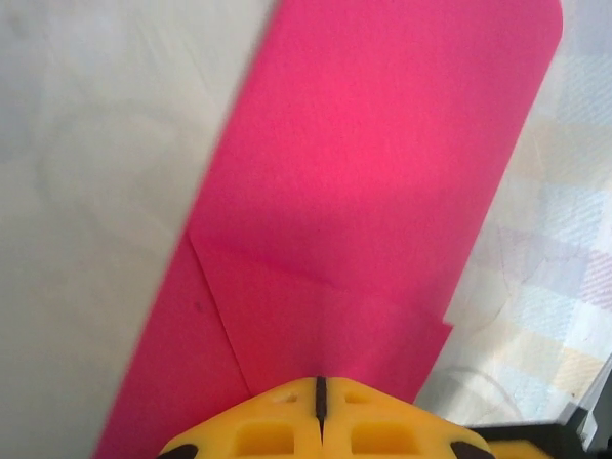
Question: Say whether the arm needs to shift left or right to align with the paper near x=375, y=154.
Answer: Right.

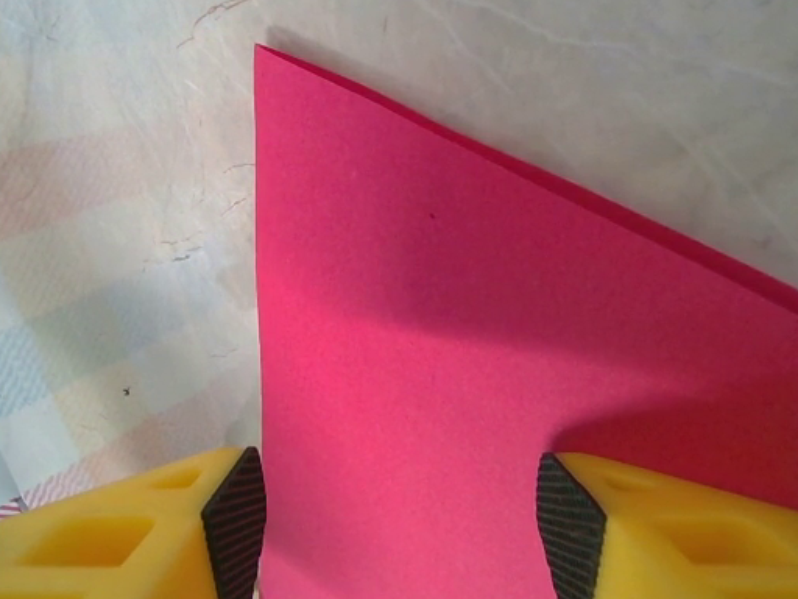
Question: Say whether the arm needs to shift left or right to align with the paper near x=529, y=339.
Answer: Right.

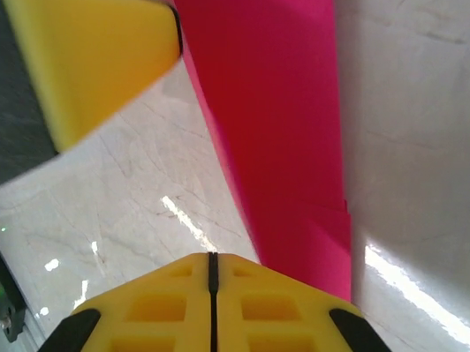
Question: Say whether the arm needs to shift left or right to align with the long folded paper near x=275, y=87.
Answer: Right.

